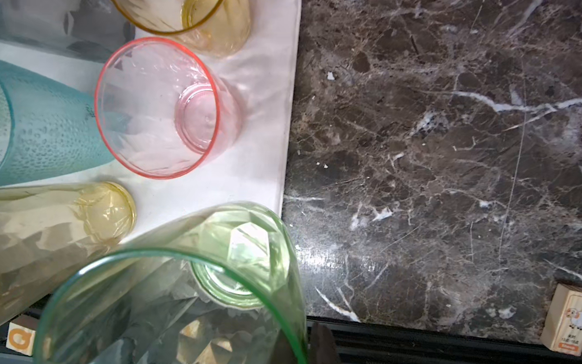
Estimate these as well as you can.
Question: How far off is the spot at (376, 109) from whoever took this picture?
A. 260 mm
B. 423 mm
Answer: A.

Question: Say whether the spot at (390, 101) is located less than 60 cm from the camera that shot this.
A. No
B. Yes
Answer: B.

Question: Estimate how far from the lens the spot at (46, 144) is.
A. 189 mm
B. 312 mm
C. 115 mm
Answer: A.

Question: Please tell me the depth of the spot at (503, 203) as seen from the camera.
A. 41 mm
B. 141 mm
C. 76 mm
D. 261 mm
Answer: D.

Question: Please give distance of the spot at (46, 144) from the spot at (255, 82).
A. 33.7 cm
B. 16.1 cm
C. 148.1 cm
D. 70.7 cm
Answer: B.

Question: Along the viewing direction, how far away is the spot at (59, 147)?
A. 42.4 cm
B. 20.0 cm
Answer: B.

